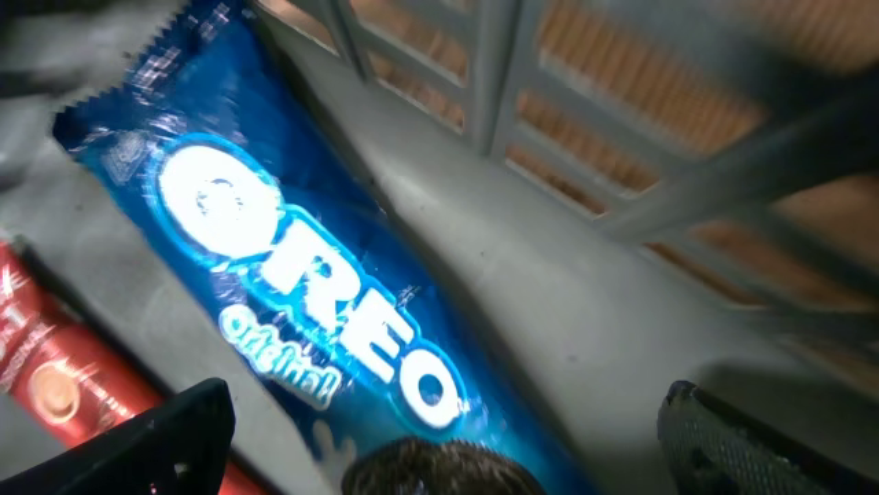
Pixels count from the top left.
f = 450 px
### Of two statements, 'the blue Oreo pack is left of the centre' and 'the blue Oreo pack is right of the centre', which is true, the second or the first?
The first.

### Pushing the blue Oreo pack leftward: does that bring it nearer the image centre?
No.

